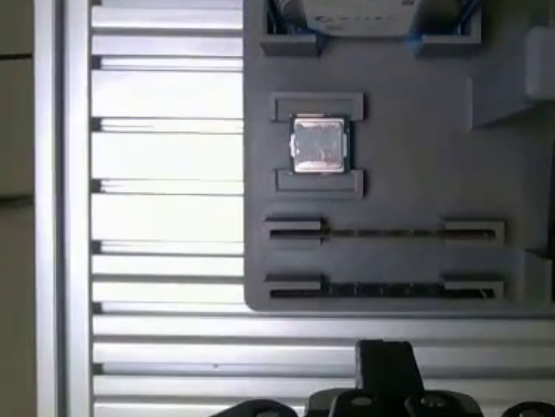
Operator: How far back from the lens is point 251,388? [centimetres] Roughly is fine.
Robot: 38 cm
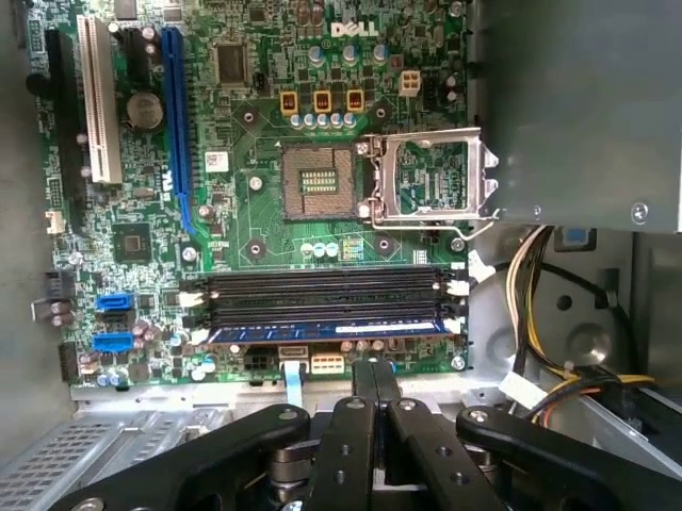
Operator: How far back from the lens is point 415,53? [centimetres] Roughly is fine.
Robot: 24 cm
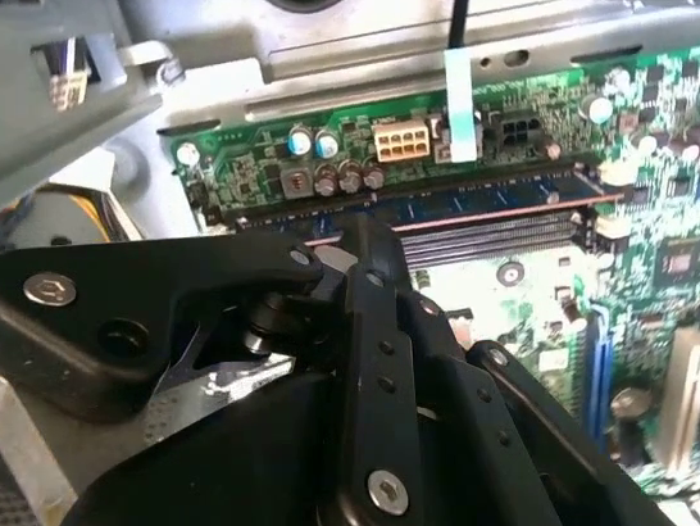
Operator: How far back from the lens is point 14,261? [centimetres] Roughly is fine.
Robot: 7 cm
